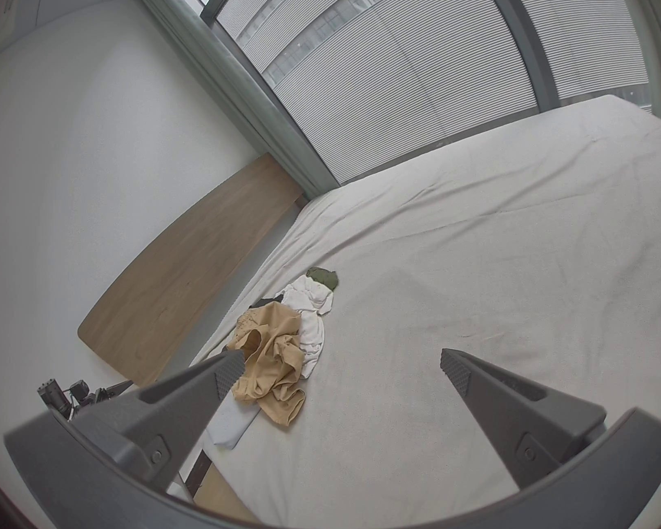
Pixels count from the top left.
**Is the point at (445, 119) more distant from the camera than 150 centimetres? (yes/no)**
No

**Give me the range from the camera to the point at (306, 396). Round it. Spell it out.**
Forty-two centimetres

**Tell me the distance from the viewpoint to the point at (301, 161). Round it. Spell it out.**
One hundred twenty-nine centimetres

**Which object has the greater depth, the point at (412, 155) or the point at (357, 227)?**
The point at (412, 155)

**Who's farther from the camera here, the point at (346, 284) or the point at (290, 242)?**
The point at (290, 242)

